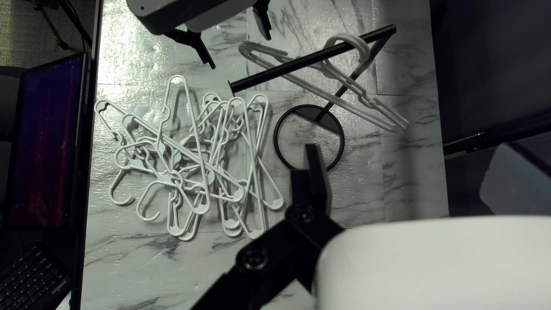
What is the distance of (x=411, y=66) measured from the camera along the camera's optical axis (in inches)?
29.41

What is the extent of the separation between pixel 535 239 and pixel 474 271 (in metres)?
0.02

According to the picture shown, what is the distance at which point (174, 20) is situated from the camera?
0.31 meters

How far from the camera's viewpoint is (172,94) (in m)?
0.65

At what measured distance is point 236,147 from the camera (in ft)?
2.15

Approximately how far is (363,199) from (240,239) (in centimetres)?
28.1

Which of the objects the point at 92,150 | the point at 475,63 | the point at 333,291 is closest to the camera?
the point at 333,291

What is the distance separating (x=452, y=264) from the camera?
0.07 meters

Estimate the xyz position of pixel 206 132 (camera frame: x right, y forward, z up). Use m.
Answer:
(-0.148, 0.646, 0.055)

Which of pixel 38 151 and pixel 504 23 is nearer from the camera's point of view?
pixel 38 151

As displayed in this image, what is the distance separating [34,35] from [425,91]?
1.58m

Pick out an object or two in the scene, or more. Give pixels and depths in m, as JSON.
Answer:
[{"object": "screen", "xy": [43, 144], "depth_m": 0.620}, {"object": "rack bar", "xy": [287, 68], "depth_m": 0.330}, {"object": "keyboard", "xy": [34, 275], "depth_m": 0.734}]

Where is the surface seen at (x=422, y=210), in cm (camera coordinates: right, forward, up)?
(33.2, 69.3, -11.8)

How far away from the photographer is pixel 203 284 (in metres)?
0.60

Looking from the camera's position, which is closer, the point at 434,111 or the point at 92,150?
the point at 92,150

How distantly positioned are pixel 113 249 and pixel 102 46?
42.1 cm

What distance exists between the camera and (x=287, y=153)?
67.1 cm

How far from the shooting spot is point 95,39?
64.9 cm
